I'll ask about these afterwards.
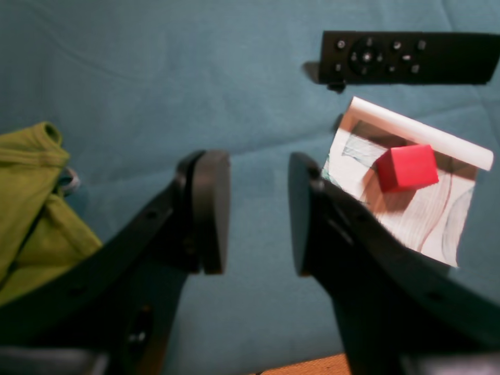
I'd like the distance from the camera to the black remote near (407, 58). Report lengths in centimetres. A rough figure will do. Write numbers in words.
Twenty-four centimetres
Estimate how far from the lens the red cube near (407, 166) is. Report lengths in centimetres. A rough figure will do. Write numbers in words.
Twenty-one centimetres
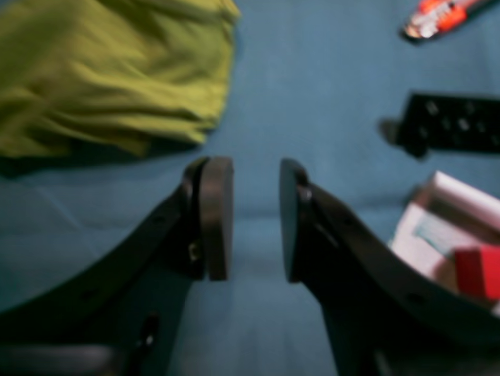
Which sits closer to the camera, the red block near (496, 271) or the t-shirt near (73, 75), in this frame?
The red block
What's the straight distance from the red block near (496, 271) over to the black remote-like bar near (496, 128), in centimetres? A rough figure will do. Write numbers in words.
Ten centimetres
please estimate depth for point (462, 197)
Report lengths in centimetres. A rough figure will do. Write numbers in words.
Nineteen centimetres
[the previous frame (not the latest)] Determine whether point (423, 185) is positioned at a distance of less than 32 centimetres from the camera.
Yes
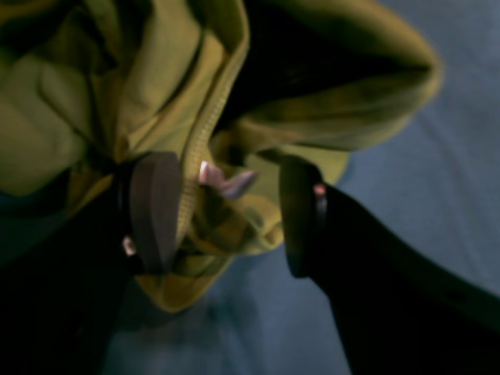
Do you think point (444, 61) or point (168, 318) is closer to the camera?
Point (168, 318)
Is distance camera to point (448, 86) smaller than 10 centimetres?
No
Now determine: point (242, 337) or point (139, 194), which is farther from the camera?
Point (242, 337)
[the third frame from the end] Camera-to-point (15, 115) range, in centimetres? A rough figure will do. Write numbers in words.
Twenty-five centimetres
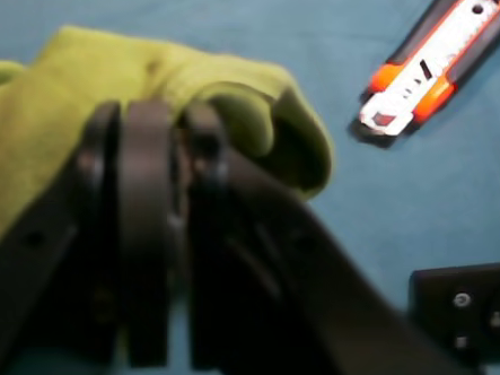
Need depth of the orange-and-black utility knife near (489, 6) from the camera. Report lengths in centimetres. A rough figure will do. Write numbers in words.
Thirty centimetres
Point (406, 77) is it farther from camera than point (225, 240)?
Yes
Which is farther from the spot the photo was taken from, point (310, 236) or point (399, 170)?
Point (399, 170)
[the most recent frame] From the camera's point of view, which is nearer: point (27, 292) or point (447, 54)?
Point (27, 292)
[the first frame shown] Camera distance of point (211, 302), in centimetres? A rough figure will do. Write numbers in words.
Twenty-two centimetres
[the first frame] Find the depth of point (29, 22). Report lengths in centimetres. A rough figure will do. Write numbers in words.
Twenty-seven centimetres
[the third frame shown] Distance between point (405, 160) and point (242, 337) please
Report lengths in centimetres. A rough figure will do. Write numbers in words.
Thirteen centimetres
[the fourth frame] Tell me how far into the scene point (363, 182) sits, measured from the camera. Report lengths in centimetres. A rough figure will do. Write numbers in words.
Twenty-eight centimetres
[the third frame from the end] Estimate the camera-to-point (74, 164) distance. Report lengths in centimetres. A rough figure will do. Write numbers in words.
Twenty-six centimetres
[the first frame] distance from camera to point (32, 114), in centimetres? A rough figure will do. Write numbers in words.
Twenty-five centimetres
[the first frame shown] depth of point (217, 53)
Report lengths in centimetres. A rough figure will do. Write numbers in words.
Twenty-six centimetres
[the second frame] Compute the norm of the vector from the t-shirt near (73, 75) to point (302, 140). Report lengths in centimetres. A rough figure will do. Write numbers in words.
Seventeen centimetres
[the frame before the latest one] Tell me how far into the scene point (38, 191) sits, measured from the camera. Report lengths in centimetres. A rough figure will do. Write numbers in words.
Sixteen centimetres
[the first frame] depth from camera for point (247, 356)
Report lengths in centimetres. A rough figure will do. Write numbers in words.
Twenty-one centimetres
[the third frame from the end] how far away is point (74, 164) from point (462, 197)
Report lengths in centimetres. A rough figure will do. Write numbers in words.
Thirty-one centimetres
